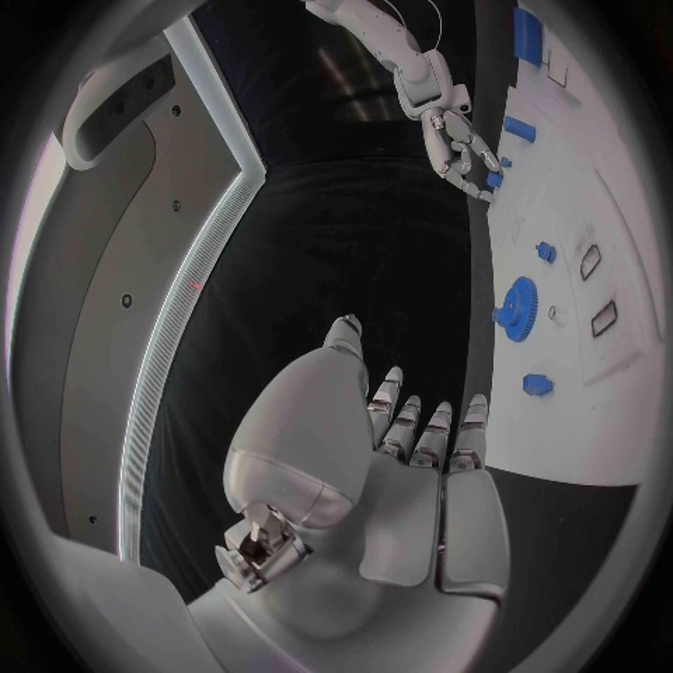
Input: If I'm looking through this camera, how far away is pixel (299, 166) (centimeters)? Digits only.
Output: 128.7
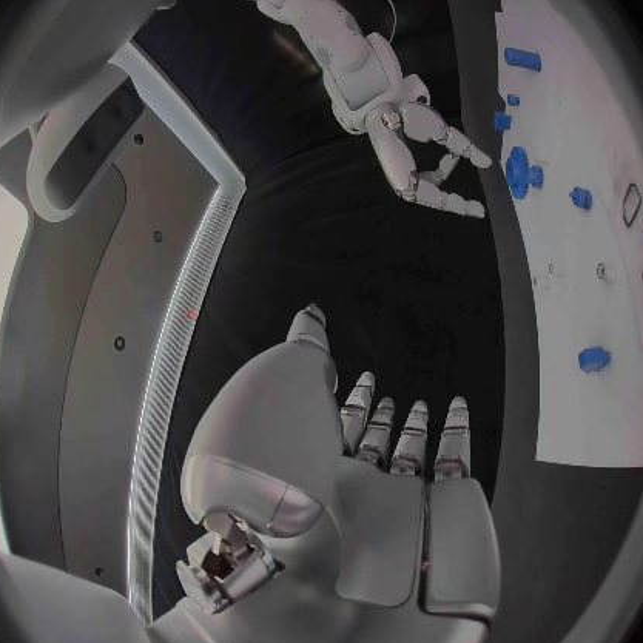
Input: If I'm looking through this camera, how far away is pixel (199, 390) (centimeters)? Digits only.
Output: 96.9
